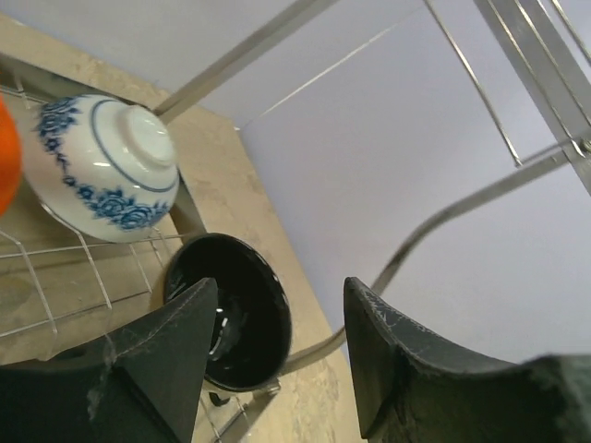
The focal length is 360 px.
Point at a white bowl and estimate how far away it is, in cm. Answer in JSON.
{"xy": [99, 157], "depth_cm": 22.5}
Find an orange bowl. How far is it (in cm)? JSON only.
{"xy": [11, 156], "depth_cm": 17.8}
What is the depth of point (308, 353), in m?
0.298
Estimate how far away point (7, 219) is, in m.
0.248
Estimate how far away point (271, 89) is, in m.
0.694
